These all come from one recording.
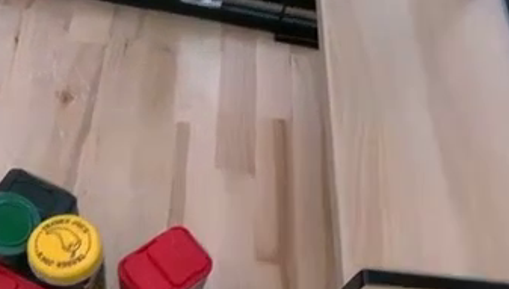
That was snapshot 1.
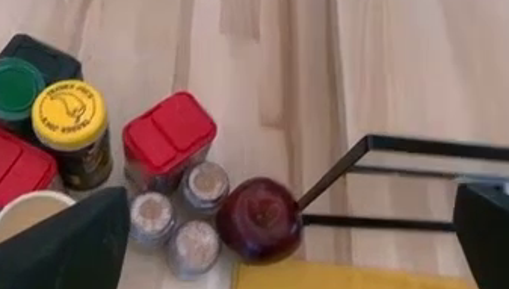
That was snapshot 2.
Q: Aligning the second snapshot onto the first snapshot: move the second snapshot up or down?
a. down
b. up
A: a.
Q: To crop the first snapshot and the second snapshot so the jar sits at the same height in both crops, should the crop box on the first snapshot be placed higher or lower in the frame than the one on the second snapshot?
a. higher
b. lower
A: b.
